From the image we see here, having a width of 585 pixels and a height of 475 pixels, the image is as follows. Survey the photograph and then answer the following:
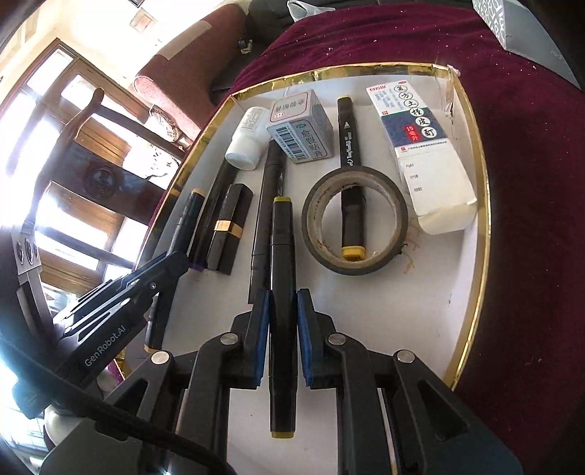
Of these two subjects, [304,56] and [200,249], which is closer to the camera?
[200,249]

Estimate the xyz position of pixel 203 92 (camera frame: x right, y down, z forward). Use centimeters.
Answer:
(-42.7, -81.7, 99.7)

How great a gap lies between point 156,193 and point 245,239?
50.8cm

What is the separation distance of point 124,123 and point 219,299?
0.61 meters

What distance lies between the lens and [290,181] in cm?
16.8

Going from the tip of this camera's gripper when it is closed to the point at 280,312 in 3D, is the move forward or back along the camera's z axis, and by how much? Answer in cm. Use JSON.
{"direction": "back", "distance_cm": 2.0}

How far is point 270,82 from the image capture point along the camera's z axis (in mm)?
181

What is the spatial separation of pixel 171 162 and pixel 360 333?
5.962 feet

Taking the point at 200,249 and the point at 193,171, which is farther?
the point at 193,171

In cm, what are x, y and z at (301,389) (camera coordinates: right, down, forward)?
(1.2, 8.6, 11.0)

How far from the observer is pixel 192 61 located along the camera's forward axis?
2.792 ft

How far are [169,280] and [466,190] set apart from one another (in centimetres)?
18.6

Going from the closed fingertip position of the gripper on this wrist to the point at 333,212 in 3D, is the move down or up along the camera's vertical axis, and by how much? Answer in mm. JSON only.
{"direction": "up", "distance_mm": 54}

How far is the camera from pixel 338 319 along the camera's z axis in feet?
0.39

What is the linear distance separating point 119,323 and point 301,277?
10.9cm

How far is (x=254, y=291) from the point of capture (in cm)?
13.5

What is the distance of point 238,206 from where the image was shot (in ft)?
0.56

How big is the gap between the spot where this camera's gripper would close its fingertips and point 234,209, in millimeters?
80

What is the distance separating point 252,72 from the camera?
0.931 feet

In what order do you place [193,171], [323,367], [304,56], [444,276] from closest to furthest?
[323,367] < [444,276] < [193,171] < [304,56]

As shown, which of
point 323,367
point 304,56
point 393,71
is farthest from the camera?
point 304,56

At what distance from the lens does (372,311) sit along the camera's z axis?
11.0cm

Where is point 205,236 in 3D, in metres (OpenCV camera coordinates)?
(-0.061, -0.003, 0.176)

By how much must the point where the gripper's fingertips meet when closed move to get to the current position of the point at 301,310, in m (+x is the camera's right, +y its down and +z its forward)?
(0.008, -0.005, -0.033)

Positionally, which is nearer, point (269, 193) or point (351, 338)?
point (351, 338)

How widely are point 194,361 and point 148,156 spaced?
214.5 centimetres

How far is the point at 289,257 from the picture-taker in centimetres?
12.8
